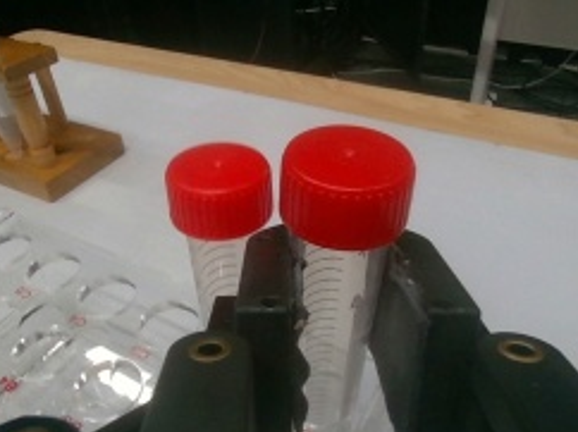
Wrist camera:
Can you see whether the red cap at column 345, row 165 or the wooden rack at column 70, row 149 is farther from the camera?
wooden rack
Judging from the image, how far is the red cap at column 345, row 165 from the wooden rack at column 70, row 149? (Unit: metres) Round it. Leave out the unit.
0.31
